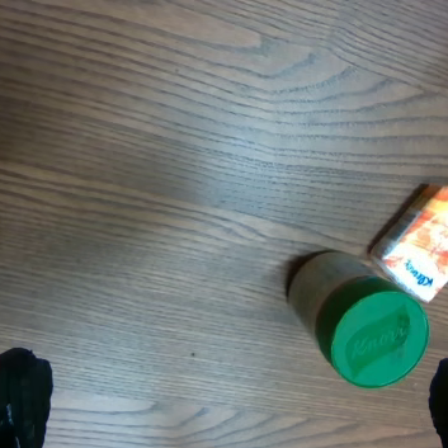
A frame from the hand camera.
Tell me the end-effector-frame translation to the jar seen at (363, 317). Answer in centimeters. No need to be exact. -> right by 8 centimeters, down by 8 centimeters and forward by 13 centimeters
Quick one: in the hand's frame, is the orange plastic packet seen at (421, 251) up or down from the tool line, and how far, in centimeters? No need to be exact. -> down by 8 centimeters
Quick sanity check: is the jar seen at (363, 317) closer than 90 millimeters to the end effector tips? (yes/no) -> no
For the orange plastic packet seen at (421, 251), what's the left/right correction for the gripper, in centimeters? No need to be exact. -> right by 14 centimeters
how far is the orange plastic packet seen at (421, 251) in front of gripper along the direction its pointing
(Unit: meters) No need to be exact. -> approx. 0.20 meters
